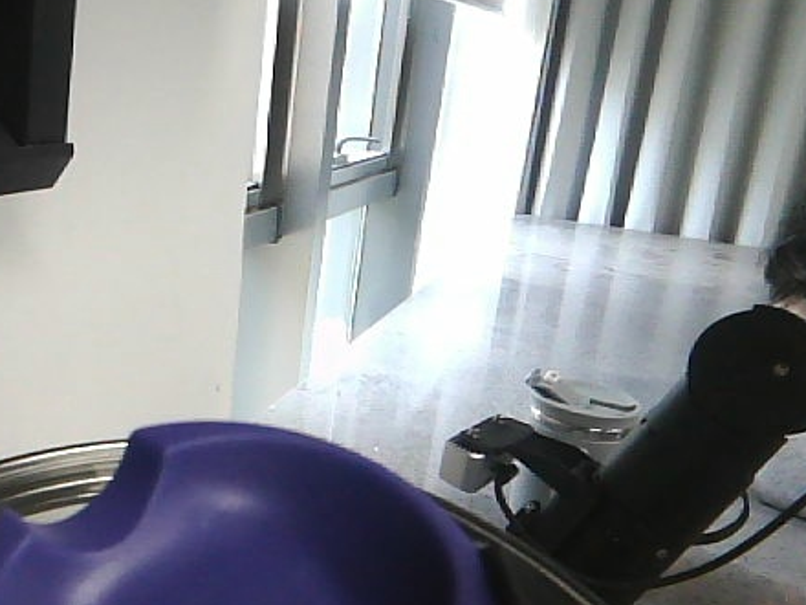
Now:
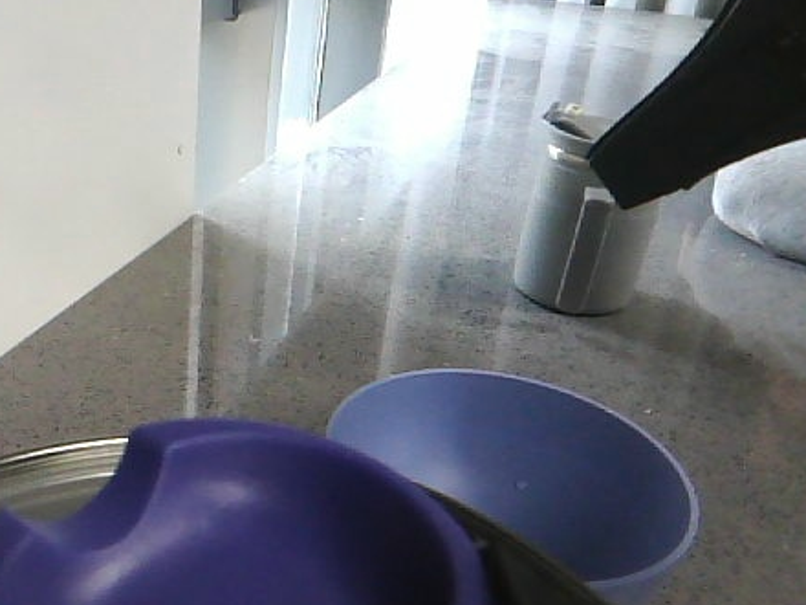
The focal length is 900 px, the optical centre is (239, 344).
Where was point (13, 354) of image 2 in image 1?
hidden
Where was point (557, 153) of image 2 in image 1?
[539, 415]
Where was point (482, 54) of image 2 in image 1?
[505, 279]
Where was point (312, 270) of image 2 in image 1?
hidden
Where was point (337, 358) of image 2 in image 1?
hidden
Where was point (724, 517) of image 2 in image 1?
out of view
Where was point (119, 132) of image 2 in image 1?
[171, 383]
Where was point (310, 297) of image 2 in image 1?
hidden
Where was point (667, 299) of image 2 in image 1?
hidden
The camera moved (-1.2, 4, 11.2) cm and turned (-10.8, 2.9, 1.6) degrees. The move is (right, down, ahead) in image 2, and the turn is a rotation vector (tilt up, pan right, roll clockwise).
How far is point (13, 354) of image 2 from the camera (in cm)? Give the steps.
In image 1: hidden, so can't triangulate
Depth ≈ 54.5 cm
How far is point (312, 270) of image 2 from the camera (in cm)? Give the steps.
In image 1: hidden, so can't triangulate
Depth ≈ 68.8 cm
